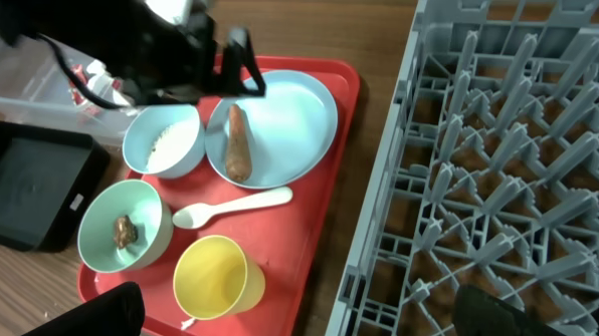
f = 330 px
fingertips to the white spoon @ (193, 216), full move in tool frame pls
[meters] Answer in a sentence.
Shift 0.136 m to the left, 0.144 m down and 0.287 m forward.
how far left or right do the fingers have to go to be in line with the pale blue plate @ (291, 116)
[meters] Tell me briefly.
Just about 0.011 m to the left.
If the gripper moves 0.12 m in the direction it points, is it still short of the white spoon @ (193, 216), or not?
Yep
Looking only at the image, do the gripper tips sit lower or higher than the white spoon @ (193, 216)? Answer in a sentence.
In the image, the gripper tips appear lower than the white spoon @ (193, 216).
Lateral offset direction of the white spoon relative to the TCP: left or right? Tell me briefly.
Confirmed: left.
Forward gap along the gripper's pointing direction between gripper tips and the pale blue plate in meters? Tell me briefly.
Roughly 0.378 m.
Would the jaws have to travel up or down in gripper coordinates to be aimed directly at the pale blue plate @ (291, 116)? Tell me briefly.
Shift down.
